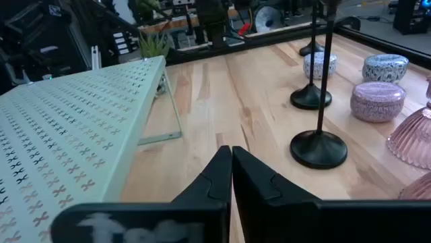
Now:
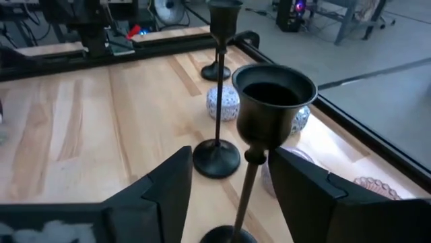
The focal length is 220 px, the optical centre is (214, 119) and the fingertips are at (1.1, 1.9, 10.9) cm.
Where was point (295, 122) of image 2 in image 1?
[390, 70]
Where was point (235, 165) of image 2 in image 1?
[327, 100]
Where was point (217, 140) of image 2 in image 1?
[311, 82]
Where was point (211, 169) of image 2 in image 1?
[305, 100]
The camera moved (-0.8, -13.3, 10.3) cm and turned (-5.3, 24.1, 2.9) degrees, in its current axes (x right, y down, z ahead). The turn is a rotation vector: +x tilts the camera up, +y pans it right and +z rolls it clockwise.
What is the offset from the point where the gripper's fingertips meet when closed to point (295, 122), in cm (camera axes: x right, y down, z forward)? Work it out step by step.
Match in image 1: (390, 70)
Lens distortion: small
With the camera's turn undone = (390, 70) rotated by (5.3, -24.1, -2.9) degrees = (271, 54)
Shift in y = 54 - 122 = -68 px
Pixels from centre = 54 - 119 = -65 px
Depth = (focal length · move down - pixels from centre · move ahead) / shift = (220 · (-13.3) - (-65) · 10.3) / (-68) = (-2926 - (-669.5)) / (-68) = -2256.5 / (-68) = 33.2 cm
Right of the camera ≈ 12.4 cm
Down from the camera ≈ 0.4 cm
From the fingertips = (right, down, depth) - fingertips = (12.4, 0.4, 33.2) - (1.1, 1.9, 10.9) = (11.3, -1.5, 22.3) cm
Is that point where the fingertips would close? no
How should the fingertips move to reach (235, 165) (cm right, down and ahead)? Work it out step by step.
Match in image 1: (327, 100)
Lens distortion: small
With the camera's turn undone = (327, 100) rotated by (5.3, -24.1, -2.9) degrees = (225, 79)
Shift in y = 79 - 165 = -86 px
Pixels from centre = 79 - 119 = -40 px
Depth = (focal length · move down - pixels from centre · move ahead) / shift = (220 · (-13.3) - (-40) · 10.3) / (-86) = (-2926 - (-412)) / (-86) = -2514 / (-86) = 29.2 cm
Right of the camera = (x - centre x) · depth / focal length = (235 - 214) · 29.2 / 220 = 2.8 cm
Down from the camera = (y - centre y) · depth / focal length = (165 - 119) · 29.2 / 220 = 6.1 cm
From the fingertips = (right, down, depth) - fingertips = (2.8, 6.1, 29.2) - (1.1, 1.9, 10.9) = (1.7, 4.2, 18.3) cm
Is that point where the fingertips would close? no
